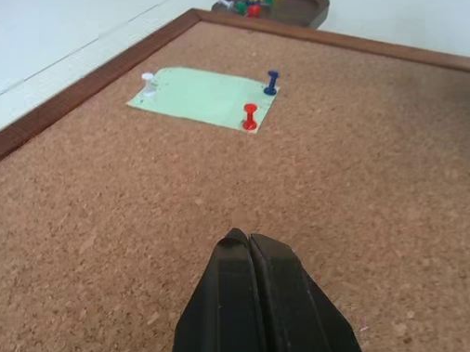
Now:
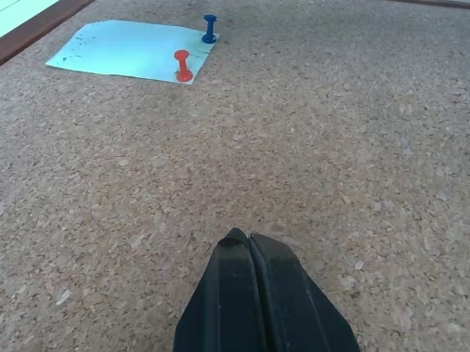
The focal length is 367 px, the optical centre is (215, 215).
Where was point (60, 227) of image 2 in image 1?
[147, 255]
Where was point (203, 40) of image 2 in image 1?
[265, 92]
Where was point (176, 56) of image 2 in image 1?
[245, 108]
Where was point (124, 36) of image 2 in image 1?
[193, 83]
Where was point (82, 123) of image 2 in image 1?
[160, 162]
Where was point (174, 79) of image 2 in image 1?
[240, 127]
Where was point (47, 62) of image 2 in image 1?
[127, 102]
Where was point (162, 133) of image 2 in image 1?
[231, 177]
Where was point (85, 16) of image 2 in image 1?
[157, 60]
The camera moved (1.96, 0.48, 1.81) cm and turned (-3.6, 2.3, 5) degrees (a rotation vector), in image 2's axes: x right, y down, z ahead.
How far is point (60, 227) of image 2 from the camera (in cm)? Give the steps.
In image 1: (147, 255)
Lens distortion: small
With the camera's turn undone = (147, 255) rotated by (3.6, -2.3, -5) degrees = (135, 238)
Parallax in x = 135 - 60 = 75 px
Pixels from centre = 135 - 215 = -80 px
Depth = (focal length * move right - pixels from centre * move ahead) / parallax = (367 * 1.96 - (-80) * 1.81) / 75 = (719.32 - (-144.8)) / 75 = 864.12 / 75 = 11.5 cm
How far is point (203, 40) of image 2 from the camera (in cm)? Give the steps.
In image 1: (265, 92)
Lens distortion: small
With the camera's turn undone = (265, 92) rotated by (3.6, -2.3, -5) degrees = (239, 63)
Parallax in x = 239 - 203 = 36 px
Pixels from centre = 239 - 215 = 24 px
Depth = (focal length * move right - pixels from centre * move ahead) / parallax = (367 * 1.96 - 24 * 1.81) / 36 = (719.32 - 43.44) / 36 = 675.88 / 36 = 18.8 cm
